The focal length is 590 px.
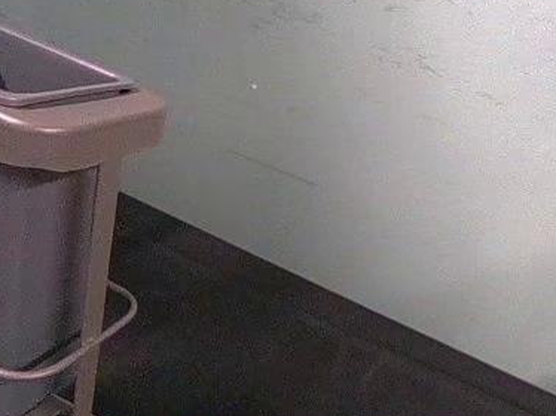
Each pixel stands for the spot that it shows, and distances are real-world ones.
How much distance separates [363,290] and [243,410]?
482mm

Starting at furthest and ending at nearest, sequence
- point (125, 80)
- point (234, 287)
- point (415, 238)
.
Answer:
1. point (415, 238)
2. point (234, 287)
3. point (125, 80)

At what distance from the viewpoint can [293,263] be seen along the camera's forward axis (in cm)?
79.7

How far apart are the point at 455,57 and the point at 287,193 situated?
0.270 meters

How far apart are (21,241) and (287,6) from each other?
582 millimetres

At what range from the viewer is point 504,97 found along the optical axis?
24.51 inches

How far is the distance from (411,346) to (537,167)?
34.2 cm

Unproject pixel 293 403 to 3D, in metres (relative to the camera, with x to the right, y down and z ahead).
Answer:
(0.009, 0.108, 0.317)

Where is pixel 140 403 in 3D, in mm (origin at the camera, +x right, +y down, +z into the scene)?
(-68, 97, 293)

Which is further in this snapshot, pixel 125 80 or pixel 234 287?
pixel 234 287

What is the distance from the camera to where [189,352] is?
0.335 metres

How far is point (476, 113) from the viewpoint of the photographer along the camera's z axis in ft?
2.101

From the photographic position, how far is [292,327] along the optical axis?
37.8 cm

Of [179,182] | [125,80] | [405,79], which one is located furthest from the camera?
[179,182]

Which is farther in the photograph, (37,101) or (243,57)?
(243,57)

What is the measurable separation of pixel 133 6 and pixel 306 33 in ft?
0.782

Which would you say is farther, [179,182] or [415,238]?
[179,182]

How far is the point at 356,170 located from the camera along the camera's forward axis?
2.363 ft

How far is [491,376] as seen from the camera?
37.9cm

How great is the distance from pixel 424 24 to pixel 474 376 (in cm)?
40.9

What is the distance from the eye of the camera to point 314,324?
1.265ft

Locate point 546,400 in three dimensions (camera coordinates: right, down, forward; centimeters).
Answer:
(18.0, 12.9, 36.9)

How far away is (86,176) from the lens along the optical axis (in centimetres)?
18.0
